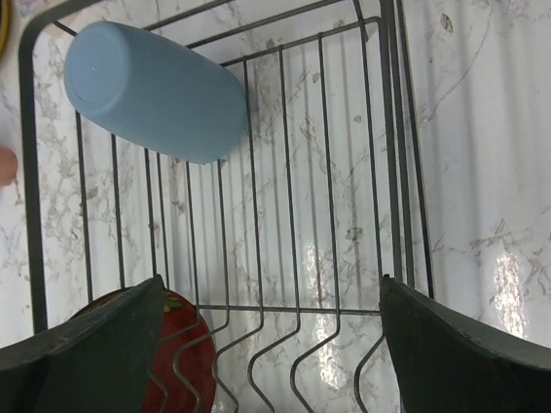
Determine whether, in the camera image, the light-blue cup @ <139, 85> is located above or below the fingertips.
above

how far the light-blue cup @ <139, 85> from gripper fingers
13.5 cm

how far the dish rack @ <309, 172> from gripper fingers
15.9 cm

